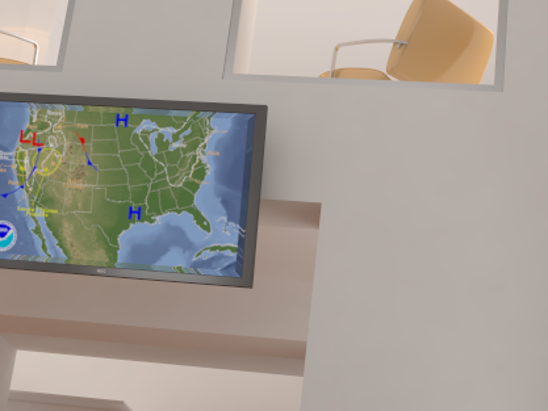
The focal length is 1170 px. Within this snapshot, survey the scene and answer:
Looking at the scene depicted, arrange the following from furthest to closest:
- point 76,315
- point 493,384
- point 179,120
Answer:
point 76,315
point 179,120
point 493,384

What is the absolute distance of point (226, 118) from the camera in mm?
5239

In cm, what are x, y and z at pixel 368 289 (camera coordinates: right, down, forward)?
(41, 37, 514)

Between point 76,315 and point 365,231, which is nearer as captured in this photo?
point 365,231

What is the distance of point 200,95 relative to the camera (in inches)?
220

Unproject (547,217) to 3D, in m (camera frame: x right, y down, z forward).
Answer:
(1.19, 0.05, 5.19)

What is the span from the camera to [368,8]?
569cm

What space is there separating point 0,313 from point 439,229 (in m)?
3.78

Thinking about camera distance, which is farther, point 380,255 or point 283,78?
point 283,78

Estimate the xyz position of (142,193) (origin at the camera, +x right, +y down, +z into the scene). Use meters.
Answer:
(-0.59, -0.05, 5.24)

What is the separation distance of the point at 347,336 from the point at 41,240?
146 cm

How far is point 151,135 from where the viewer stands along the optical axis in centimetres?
527

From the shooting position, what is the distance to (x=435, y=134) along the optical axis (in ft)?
17.7

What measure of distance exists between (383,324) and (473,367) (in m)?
0.42

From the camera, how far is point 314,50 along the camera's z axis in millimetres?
5637

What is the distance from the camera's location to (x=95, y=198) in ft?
17.3

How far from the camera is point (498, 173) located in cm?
529

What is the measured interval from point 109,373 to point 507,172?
23.8ft

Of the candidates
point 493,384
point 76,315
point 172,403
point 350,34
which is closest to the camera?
point 493,384

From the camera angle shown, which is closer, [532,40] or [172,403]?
[532,40]

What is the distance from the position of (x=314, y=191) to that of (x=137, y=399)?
6768 millimetres

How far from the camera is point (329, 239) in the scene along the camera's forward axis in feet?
17.2

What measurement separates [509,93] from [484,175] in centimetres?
42
